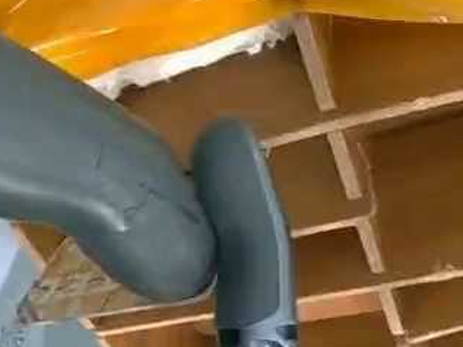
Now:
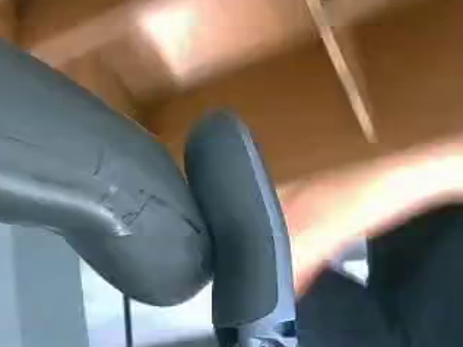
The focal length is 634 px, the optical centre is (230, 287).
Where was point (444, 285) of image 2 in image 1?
out of view
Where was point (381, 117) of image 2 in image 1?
out of view
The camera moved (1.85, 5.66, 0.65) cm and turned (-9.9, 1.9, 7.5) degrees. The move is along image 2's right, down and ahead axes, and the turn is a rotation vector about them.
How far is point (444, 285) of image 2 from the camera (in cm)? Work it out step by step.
In image 1: out of view, so can't triangulate
Depth by eye ≈ 75.9 cm
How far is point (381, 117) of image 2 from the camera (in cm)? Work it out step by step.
In image 1: out of view, so can't triangulate
Depth by eye ≈ 22.8 cm
